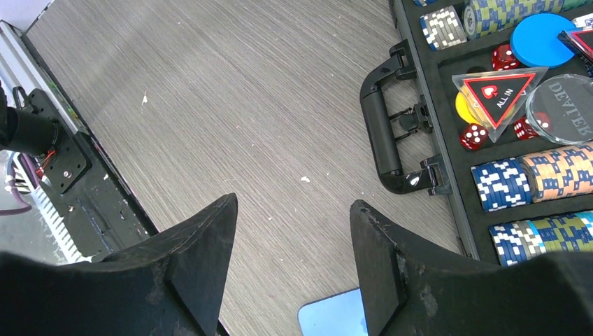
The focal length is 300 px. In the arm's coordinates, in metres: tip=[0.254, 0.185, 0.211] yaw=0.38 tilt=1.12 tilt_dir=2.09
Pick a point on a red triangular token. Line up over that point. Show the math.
Red triangular token: at (500, 92)
Going straight down, the gripper lands at: (345, 222)
Gap right in the picture ≈ 0.148 m
Gap up in the picture ≈ 0.108 m
Picture right, in the arm's axes = (cos(yaw), sin(yaw)) = (cos(0.38), sin(0.38)) = (0.929, 0.371)
Picture up, in the arm's axes = (-sin(yaw), cos(yaw)) = (-0.371, 0.929)
Move = gap right · picture right + gap up · picture up = 0.148 · (0.929, 0.371) + 0.108 · (-0.371, 0.929) = (0.097, 0.155) m
Goal = tip + move = (0.254, 0.185) + (0.097, 0.155) = (0.351, 0.340) m
Distance to move = √(0.097² + 0.155²) = 0.183 m
Already lined up (within 0.02 m)? 0.183 ≥ 0.02, so no
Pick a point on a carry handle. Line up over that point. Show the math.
Carry handle: at (384, 136)
Going straight down, the gripper lands at: (345, 222)
Gap right in the picture ≈ 0.047 m
Gap up in the picture ≈ 0.087 m
Picture right, in the arm's axes = (cos(yaw), sin(yaw)) = (cos(0.38), sin(0.38)) = (0.929, 0.371)
Picture up, in the arm's axes = (-sin(yaw), cos(yaw)) = (-0.371, 0.929)
Move = gap right · picture right + gap up · picture up = 0.047 · (0.929, 0.371) + 0.087 · (-0.371, 0.929) = (0.011, 0.098) m
Goal = tip + move = (0.254, 0.185) + (0.011, 0.098) = (0.265, 0.283) m
Distance to move = √(0.011² + 0.098²) = 0.099 m
Already lined up (within 0.02 m)? 0.099 ≥ 0.02, so no
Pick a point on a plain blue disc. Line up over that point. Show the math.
Plain blue disc: at (537, 38)
Going straight down, the gripper lands at: (345, 222)
Gap right in the picture ≈ 0.178 m
Gap up in the picture ≈ 0.150 m
Picture right, in the arm's axes = (cos(yaw), sin(yaw)) = (cos(0.38), sin(0.38)) = (0.929, 0.371)
Picture up, in the arm's axes = (-sin(yaw), cos(yaw)) = (-0.371, 0.929)
Move = gap right · picture right + gap up · picture up = 0.178 · (0.929, 0.371) + 0.150 · (-0.371, 0.929) = (0.110, 0.205) m
Goal = tip + move = (0.254, 0.185) + (0.110, 0.205) = (0.364, 0.390) m
Distance to move = √(0.110² + 0.205²) = 0.233 m
Already lined up (within 0.02 m)? 0.233 ≥ 0.02, so no
